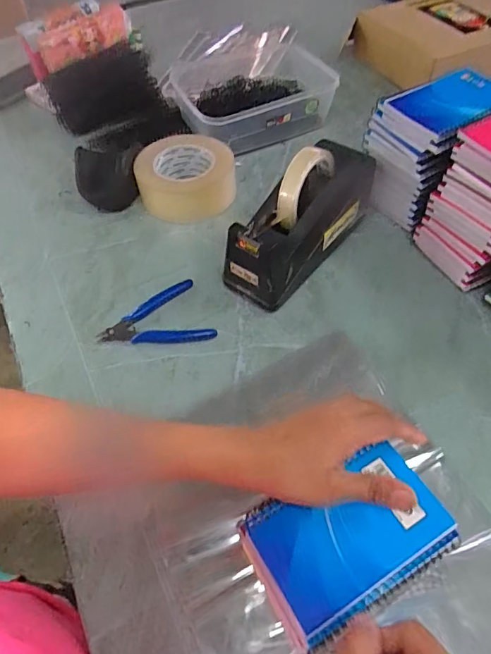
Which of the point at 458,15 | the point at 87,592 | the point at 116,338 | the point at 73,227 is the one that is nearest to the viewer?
the point at 87,592

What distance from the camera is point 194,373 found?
1.544ft

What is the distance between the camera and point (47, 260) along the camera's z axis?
1.908 feet

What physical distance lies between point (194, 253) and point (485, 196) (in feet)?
1.098

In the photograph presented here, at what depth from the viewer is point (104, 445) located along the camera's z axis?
295 millimetres

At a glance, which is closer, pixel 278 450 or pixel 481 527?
pixel 278 450

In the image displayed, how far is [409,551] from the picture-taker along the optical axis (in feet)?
1.043

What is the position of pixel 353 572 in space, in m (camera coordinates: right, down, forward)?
(0.073, 0.167, 0.308)

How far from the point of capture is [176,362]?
0.479m

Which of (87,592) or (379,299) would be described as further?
(379,299)

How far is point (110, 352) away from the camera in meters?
0.492

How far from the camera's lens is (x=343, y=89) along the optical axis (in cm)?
85.8

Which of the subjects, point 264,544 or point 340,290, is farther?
point 340,290

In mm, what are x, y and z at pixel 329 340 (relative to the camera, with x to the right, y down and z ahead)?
(89, 14, 483)

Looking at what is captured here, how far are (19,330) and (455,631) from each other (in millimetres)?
498

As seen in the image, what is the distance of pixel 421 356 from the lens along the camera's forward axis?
476 mm

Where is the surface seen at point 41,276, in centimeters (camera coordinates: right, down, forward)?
(-25.2, -6.2, 56.4)

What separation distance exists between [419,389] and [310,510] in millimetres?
193

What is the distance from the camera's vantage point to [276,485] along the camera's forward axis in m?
0.303

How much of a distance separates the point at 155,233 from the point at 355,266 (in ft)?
0.867

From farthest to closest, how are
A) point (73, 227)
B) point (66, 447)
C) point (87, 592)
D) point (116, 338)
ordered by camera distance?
point (73, 227) → point (116, 338) → point (87, 592) → point (66, 447)

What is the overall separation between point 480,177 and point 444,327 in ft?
0.530
